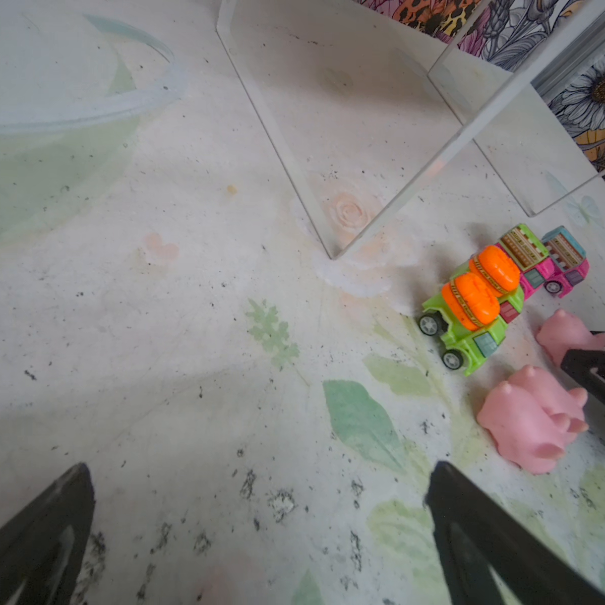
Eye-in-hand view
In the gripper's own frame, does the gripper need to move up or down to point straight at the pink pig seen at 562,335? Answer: down
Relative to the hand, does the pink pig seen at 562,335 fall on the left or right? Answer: right
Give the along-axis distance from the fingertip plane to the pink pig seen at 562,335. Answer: 14.2 cm
